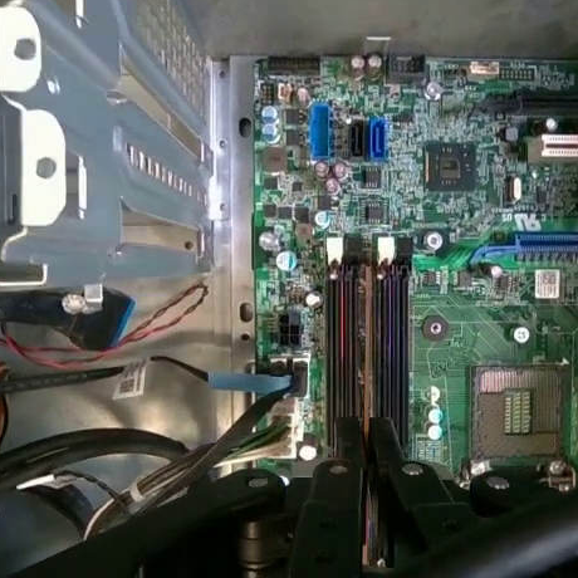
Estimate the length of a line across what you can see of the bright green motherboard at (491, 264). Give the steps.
Physical span ≈ 18.1 cm
Opposite edges: (491, 62), (491, 464)
Apparent span = 464 - 62 = 402 px
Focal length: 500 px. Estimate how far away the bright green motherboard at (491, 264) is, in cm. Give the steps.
Distance = focal length · physical span / apparent span = 500 · 18.1 / 402 = 22.5 cm
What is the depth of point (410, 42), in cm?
20.5
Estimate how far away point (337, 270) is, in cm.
20.9
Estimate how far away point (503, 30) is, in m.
0.198
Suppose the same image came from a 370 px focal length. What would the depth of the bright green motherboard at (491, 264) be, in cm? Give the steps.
Distance = focal length · physical span / apparent span = 370 · 18.1 / 402 = 16.7 cm
